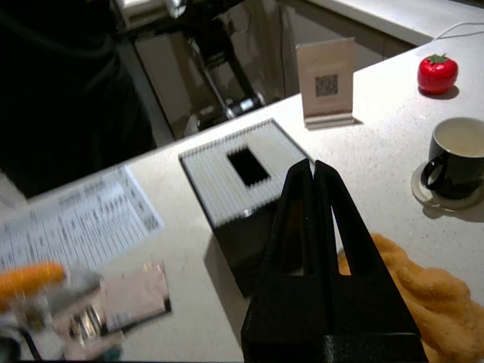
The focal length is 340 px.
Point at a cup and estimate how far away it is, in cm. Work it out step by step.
Position in the image: (466, 144)
Edge pixels: (451, 198), (474, 118)
Size in the image = √((474 − 451)² + (198 − 118)²) = 83 px
True size ≈ 11.8 cm
Distance from the camera = focal length × true size ÷ size in the image = 340 × 11.8 ÷ 83 = 48.3 cm
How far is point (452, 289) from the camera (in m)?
0.367
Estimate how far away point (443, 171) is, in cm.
47.0
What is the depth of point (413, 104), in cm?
67.5
